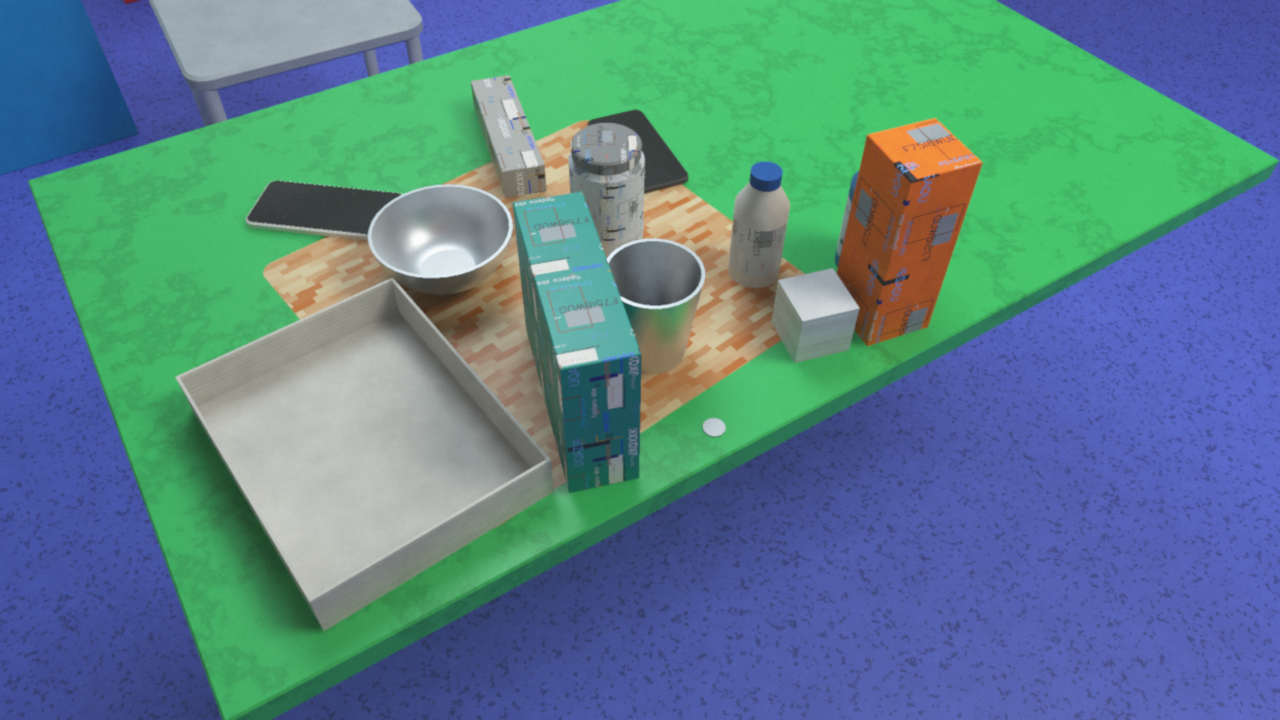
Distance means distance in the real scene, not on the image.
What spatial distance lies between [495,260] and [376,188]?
0.236 m

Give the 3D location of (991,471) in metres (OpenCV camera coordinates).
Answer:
(0.619, 0.196, 1.711)

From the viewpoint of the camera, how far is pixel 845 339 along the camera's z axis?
914 mm

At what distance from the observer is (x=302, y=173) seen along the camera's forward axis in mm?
1102

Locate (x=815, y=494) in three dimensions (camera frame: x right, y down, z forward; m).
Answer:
(0.302, 0.232, 1.674)

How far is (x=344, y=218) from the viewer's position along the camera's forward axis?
103.7 cm

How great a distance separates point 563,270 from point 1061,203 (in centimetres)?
62.4

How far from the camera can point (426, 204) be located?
100.7 cm

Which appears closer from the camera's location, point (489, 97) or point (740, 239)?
point (740, 239)

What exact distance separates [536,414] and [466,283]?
0.155 m

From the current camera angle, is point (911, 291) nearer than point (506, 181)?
Yes

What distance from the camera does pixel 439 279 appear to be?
35.91 inches

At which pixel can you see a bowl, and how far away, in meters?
(441, 238), 1.017 meters

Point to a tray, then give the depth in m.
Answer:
(365, 446), 0.841 m

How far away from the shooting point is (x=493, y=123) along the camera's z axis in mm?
1108

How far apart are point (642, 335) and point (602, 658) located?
778mm

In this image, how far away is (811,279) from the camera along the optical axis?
0.911 metres

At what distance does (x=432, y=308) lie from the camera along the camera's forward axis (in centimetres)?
95.9

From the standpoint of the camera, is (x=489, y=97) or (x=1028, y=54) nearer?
(x=489, y=97)
